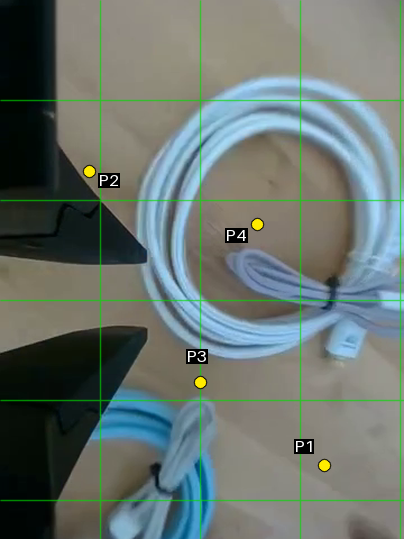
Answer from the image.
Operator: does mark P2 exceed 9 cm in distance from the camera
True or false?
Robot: True.
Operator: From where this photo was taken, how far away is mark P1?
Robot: 25.4 cm.
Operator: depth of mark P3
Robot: 21.3 cm.
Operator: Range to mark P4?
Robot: 19.8 cm.
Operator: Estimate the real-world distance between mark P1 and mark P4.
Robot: 17.8 cm.
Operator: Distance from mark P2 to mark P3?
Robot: 13.1 cm.
